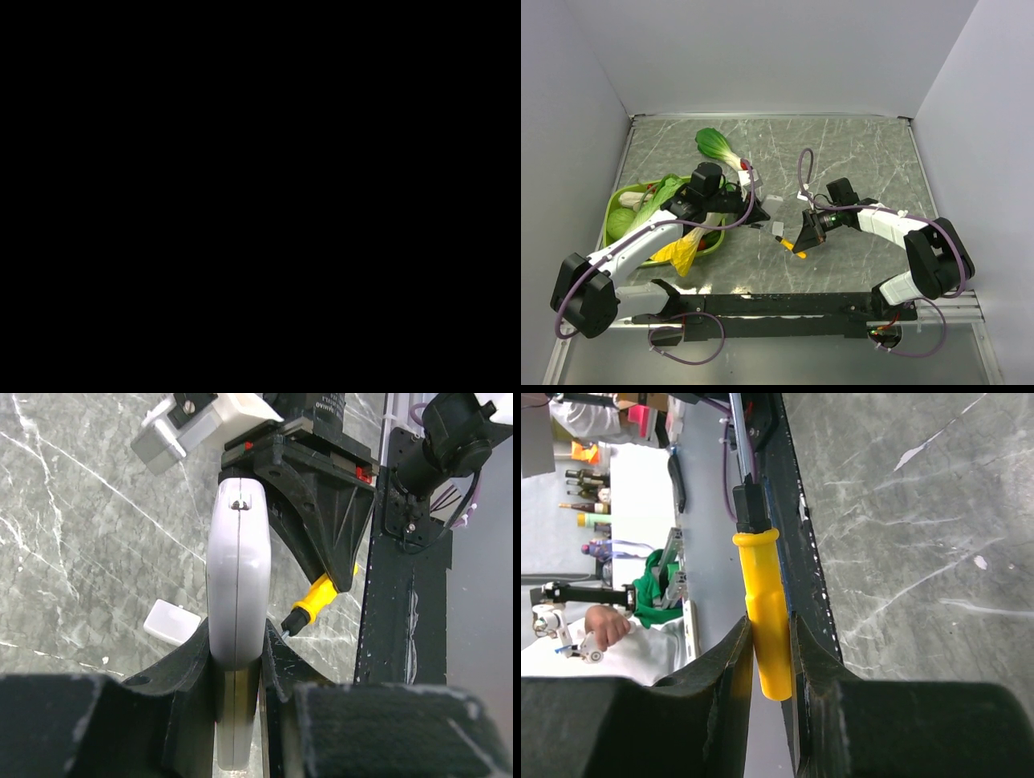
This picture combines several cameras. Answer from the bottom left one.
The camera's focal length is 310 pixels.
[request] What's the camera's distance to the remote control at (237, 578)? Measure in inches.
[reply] 3
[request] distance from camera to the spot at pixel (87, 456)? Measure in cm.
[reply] 35
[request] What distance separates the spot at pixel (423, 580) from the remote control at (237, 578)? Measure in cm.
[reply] 40
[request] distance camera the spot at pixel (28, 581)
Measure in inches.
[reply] 12
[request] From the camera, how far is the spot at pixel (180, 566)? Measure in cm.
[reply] 34
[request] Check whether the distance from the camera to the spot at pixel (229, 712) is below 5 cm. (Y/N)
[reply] N.
